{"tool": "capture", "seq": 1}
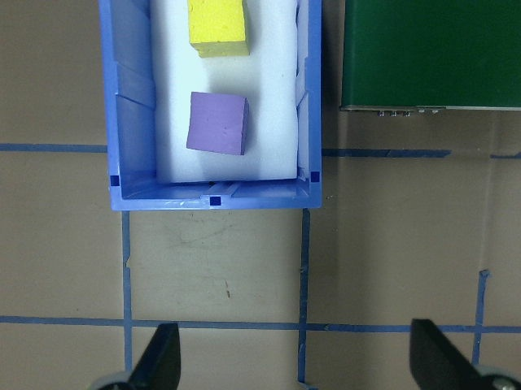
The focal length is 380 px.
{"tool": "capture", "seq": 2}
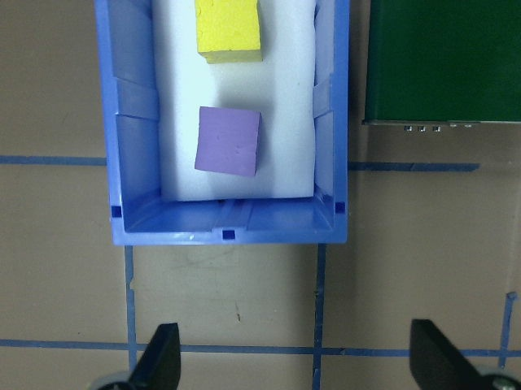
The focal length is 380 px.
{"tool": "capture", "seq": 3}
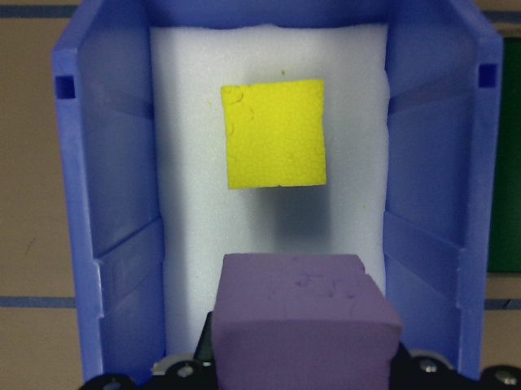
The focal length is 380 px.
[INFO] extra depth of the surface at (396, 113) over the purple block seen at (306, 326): 0.139 m
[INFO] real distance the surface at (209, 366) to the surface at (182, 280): 0.171 m
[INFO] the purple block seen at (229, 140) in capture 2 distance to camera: 0.355 m
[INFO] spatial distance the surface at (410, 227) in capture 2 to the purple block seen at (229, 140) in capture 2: 0.251 m
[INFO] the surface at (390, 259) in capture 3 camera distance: 0.276 m
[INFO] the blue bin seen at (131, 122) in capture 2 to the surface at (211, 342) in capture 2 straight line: 0.300 m
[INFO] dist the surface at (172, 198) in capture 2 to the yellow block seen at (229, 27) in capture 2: 0.190 m
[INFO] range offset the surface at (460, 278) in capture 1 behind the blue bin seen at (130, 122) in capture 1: 0.118 m
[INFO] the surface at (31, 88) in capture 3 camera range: 0.301 m
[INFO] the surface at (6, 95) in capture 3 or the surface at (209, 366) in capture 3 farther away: the surface at (6, 95) in capture 3
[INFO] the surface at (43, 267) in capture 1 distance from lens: 0.511 m
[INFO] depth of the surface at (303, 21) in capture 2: 0.394 m
